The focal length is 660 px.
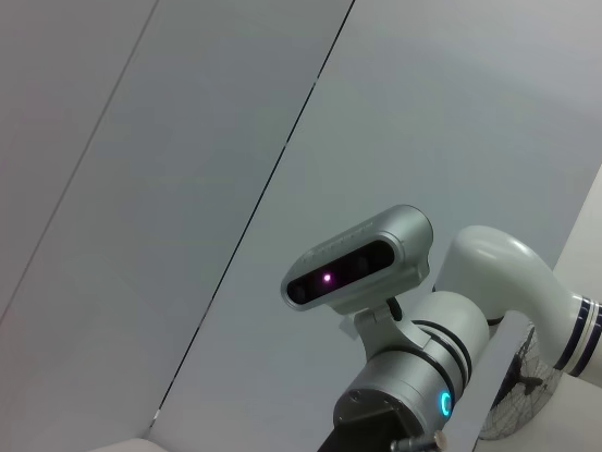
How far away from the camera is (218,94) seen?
73.5cm

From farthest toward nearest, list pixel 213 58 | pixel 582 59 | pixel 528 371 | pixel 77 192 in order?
pixel 528 371 → pixel 582 59 → pixel 213 58 → pixel 77 192

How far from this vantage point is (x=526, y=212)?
846mm

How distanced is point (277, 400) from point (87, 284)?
1.134 ft

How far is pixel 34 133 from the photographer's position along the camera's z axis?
514 millimetres

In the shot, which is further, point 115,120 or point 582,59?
point 582,59

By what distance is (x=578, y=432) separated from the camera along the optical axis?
2644 millimetres

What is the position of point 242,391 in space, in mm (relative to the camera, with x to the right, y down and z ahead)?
(-81, 227, 909)

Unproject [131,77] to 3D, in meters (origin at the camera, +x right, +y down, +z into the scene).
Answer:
(-0.151, -0.132, 0.593)

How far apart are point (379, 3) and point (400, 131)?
0.622 ft

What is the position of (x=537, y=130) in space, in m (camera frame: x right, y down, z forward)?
(0.301, -0.122, 0.855)

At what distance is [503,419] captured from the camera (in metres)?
2.731

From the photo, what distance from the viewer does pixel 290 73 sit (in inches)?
34.54

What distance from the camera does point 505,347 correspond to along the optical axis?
83.3cm

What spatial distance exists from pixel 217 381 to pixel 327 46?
0.496 m

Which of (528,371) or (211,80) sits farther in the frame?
(528,371)

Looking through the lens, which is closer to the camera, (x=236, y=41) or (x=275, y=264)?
(x=236, y=41)

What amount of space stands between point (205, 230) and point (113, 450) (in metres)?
0.297

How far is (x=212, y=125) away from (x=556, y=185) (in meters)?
0.435

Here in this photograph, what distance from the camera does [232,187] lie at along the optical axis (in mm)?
857

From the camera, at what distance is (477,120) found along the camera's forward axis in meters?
0.878

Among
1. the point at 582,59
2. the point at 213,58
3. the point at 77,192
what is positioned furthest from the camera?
the point at 582,59

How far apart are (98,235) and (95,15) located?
0.212 meters
